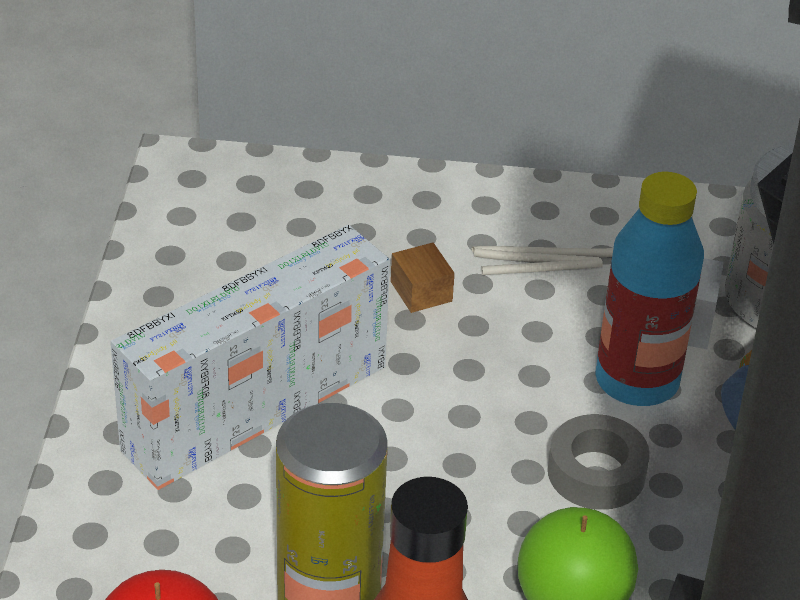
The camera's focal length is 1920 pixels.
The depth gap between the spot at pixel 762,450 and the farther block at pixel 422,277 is five hundred twenty-three millimetres.
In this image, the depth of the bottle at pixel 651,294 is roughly one thousand sixty-five millimetres.
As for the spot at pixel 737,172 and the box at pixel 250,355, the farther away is the spot at pixel 737,172.
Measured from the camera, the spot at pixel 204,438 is one thousand sixty-two millimetres away.
